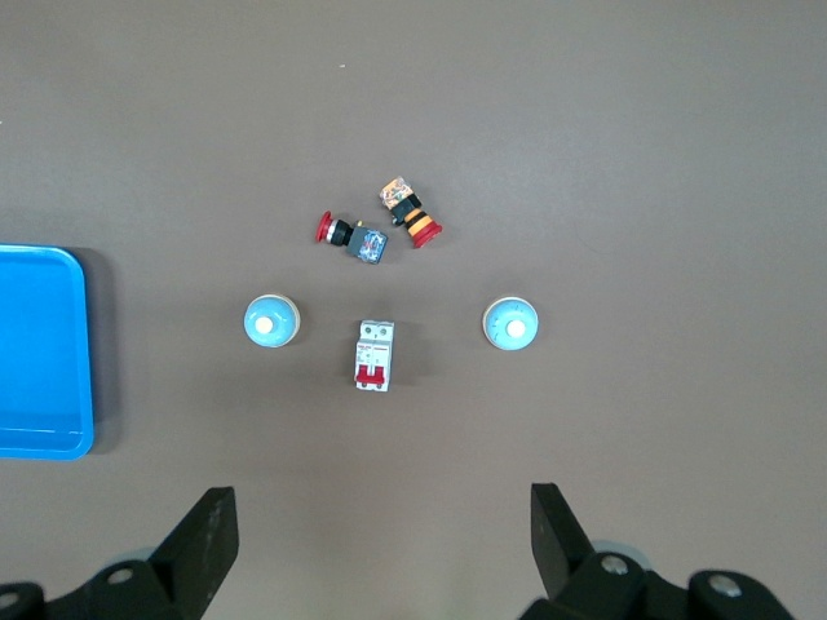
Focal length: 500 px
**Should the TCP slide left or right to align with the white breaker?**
left

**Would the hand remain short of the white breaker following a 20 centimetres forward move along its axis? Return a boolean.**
true

